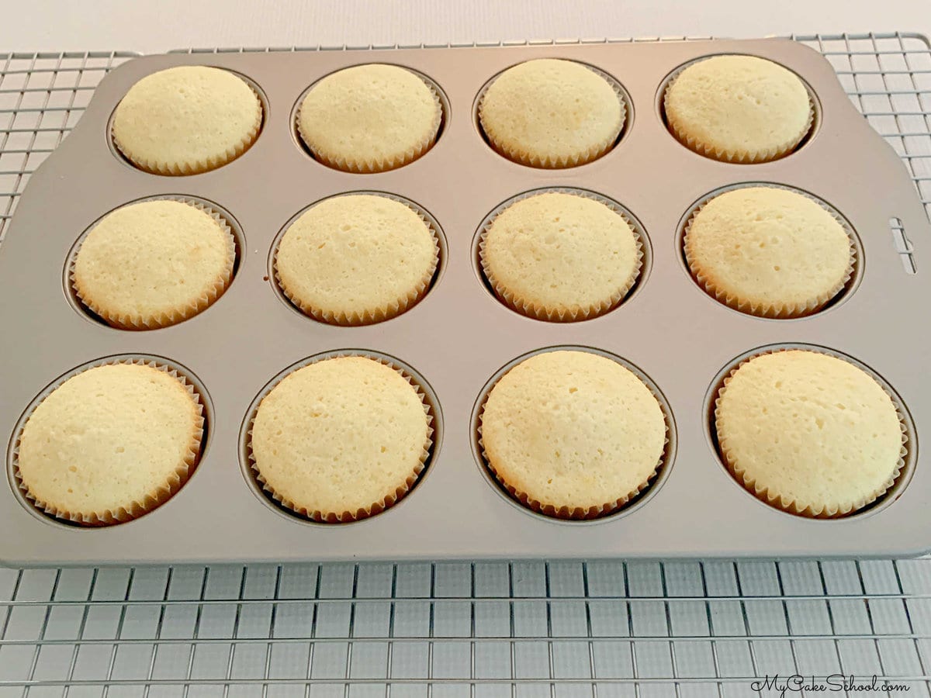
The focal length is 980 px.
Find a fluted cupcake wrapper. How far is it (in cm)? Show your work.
Location: (788, 502)
Edge pixels: (714, 422), (893, 485)
Apparent span = √((893 − 714)² + (485 − 422)²) = 190 px
True span ≈ 6.2 cm
Distance from the camera = focal length × true span ÷ apparent span = 980 × 6.2 ÷ 190 = 32.0 cm
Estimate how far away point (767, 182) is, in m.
0.382
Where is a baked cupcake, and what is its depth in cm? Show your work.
Location: (110, 443)
Edge pixels: (20, 488), (197, 400)
Apparent span = √((197 − 20)² + (488 − 400)²) = 198 px
True span ≈ 6.6 cm
Distance from the camera = focal length × true span ÷ apparent span = 980 × 6.6 ÷ 198 = 32.7 cm
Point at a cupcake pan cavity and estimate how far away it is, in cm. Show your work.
Location: (828, 352)
Edge pixels: (714, 380), (915, 461)
Apparent span = √((915 − 714)² + (461 − 380)²) = 217 px
True span ≈ 7.3 cm
Distance from the camera = focal length × true span ÷ apparent span = 980 × 7.3 ÷ 217 = 33.0 cm
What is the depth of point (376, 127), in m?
0.397
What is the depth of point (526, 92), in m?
0.399
